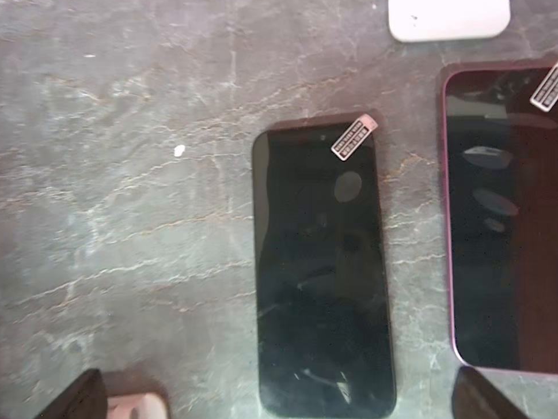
need width of the black phone @ <323, 324> -> 7.0 centimetres
